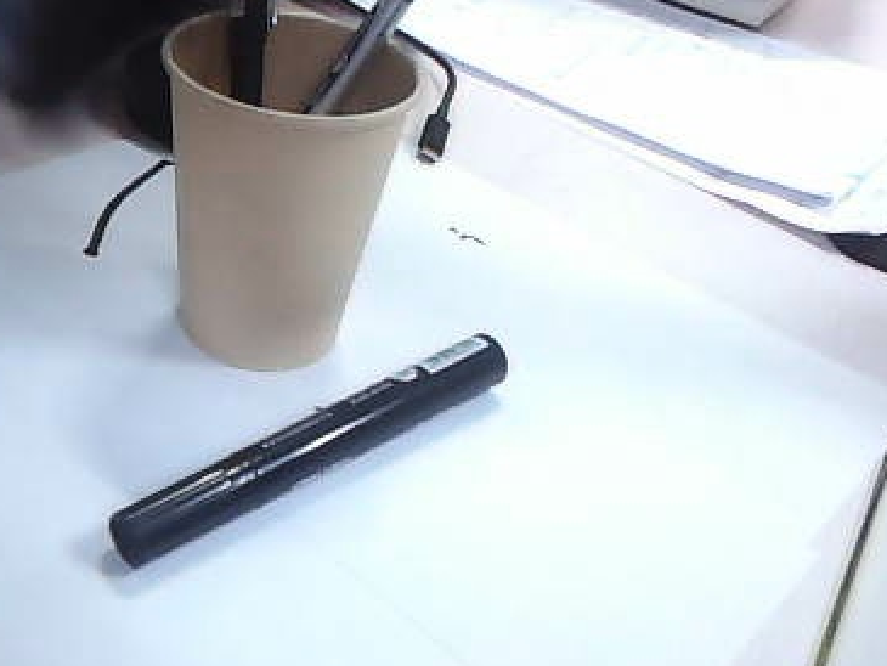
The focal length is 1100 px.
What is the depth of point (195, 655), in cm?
25.8
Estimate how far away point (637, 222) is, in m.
0.46
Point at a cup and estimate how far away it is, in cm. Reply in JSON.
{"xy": [278, 210], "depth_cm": 30.0}
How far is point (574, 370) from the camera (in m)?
0.37
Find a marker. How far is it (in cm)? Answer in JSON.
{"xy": [312, 450], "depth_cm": 30.2}
